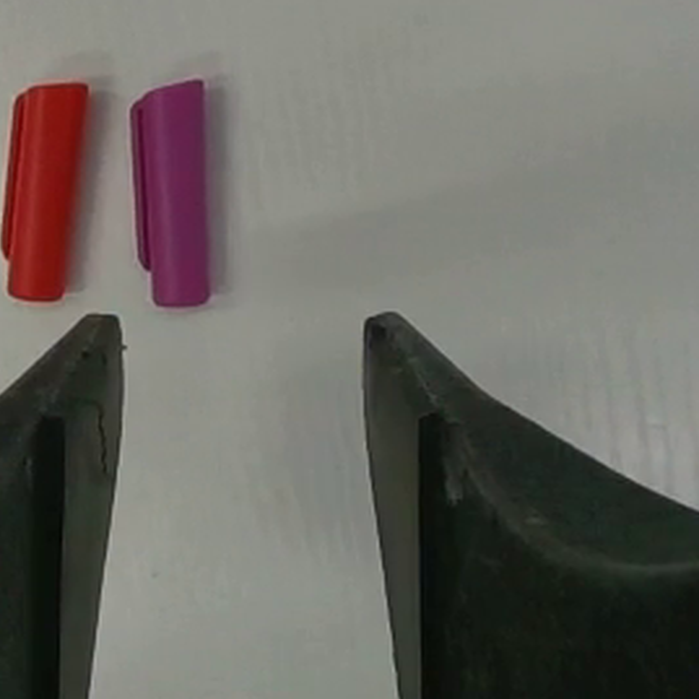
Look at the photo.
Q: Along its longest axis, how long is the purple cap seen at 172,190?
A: 41 millimeters
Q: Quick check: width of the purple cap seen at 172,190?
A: 14 millimeters
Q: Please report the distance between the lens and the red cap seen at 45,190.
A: 189 millimeters
